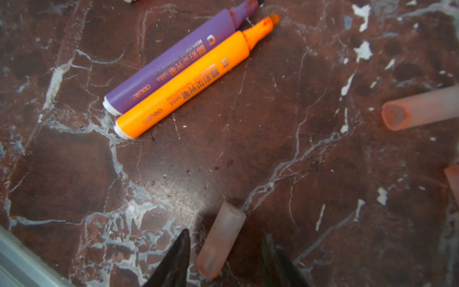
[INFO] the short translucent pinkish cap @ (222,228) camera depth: 9.7cm
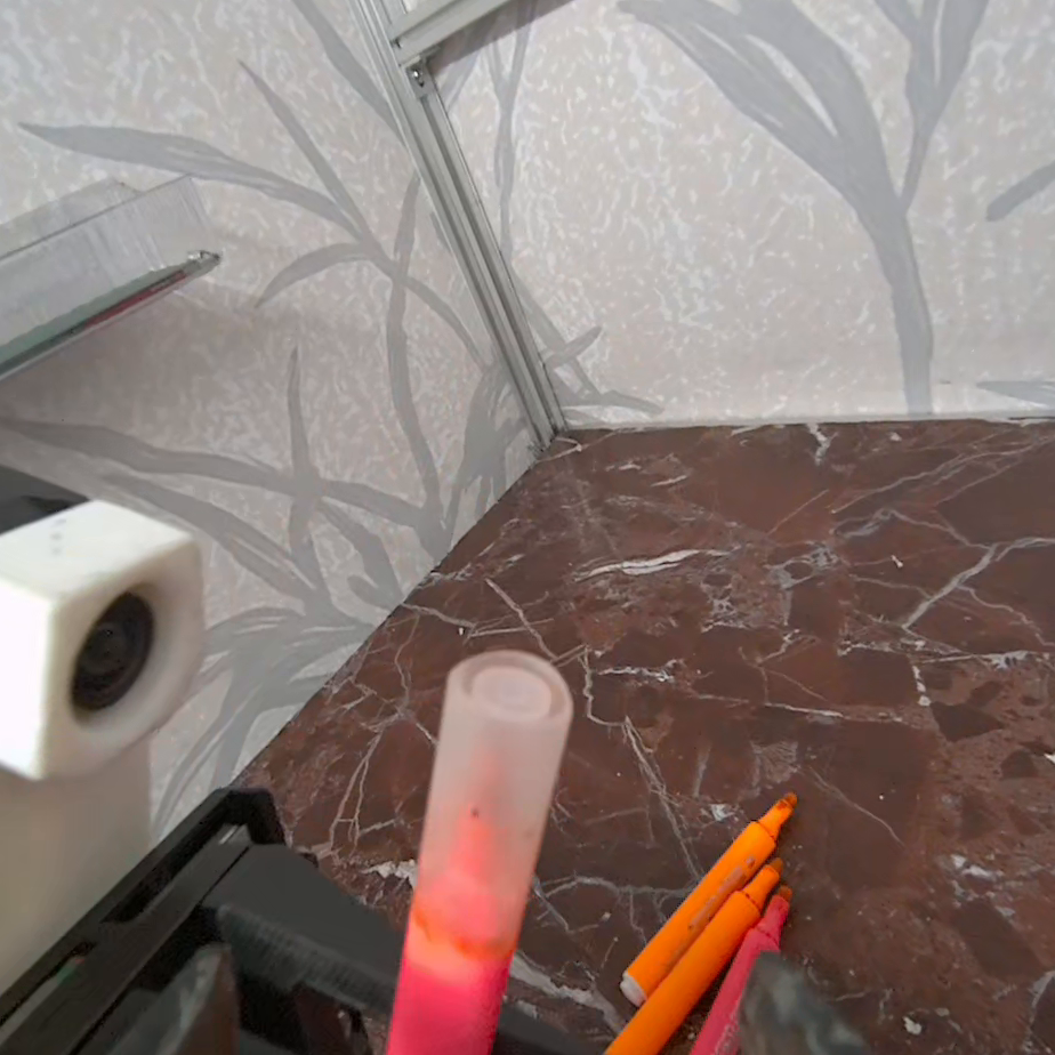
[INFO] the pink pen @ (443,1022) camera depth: 10.6cm
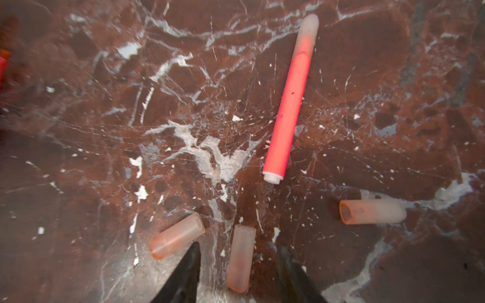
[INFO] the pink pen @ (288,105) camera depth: 13.0cm
